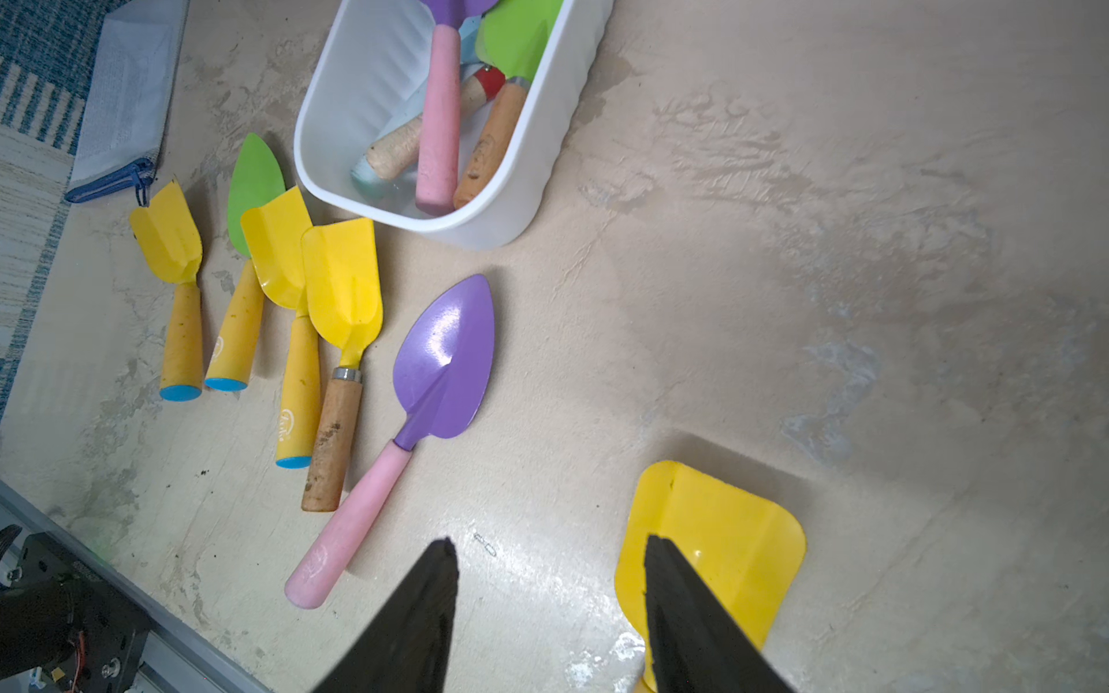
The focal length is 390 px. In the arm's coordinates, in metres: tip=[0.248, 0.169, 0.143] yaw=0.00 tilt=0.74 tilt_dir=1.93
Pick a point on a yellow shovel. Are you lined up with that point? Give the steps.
Yellow shovel: at (719, 540)
Spot straight below the gripper: (623, 494)
Error right in the image ≈ 0.048 m
Error up in the image ≈ -0.016 m
Image right, in the arm's axes = (cos(yaw), sin(yaw)) = (cos(0.00), sin(0.00)) = (1.000, 0.000)
Image up, in the arm's axes = (-sin(yaw), cos(yaw)) = (0.000, 1.000)
Move = error right × image right + error up × image up = 0.048 × (1.000, 0.000) + (-0.016) × (0.000, 1.000) = (0.048, -0.016) m
Goal = tip + move = (0.248, 0.169) + (0.048, -0.016) = (0.296, 0.153) m
Length of the move = √(0.048² + (-0.016)²) = 0.051 m
Lined up (within 0.02 m)? 0.051 ≥ 0.02, so no
